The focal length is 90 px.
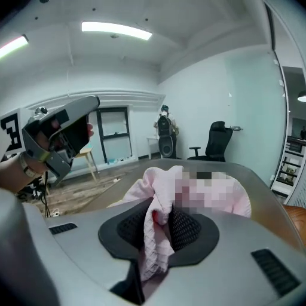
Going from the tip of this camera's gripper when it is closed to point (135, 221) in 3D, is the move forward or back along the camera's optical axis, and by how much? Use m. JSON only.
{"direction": "back", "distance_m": 0.035}

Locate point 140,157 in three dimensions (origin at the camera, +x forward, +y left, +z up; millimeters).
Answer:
(3213, 440, -182)

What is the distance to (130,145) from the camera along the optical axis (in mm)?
3161

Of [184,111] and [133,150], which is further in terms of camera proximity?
[133,150]

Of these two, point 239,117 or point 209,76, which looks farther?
point 209,76

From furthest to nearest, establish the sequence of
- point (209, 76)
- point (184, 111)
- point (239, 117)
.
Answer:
point (184, 111), point (209, 76), point (239, 117)

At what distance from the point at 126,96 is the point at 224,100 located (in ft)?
7.649

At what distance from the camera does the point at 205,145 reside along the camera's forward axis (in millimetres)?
1778

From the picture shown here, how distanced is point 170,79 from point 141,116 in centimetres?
145.0

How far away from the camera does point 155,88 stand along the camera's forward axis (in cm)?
269.5

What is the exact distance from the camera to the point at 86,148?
1.932 m

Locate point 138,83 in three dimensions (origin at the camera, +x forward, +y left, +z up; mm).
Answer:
(2409, 470, 2173)

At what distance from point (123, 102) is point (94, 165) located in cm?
205.7

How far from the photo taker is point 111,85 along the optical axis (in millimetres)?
2075

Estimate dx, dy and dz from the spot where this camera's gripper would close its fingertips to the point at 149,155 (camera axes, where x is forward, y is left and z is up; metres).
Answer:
(3.046, 0.118, -0.041)

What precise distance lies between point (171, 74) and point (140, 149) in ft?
8.426

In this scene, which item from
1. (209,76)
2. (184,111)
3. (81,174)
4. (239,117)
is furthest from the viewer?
(81,174)

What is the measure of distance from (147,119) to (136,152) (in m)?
1.206

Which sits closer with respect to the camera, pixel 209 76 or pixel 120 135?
pixel 209 76

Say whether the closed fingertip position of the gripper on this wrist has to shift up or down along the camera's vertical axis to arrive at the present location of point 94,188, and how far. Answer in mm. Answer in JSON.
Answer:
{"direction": "down", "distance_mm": 741}

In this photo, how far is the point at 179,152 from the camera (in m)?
2.543

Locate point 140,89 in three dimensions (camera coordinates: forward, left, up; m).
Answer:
(2.496, 0.411, 1.999)

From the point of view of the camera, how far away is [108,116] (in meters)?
2.590

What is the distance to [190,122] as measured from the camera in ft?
6.535

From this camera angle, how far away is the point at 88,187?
1.815 meters

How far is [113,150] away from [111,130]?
64.6 centimetres

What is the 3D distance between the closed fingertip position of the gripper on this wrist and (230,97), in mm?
1895
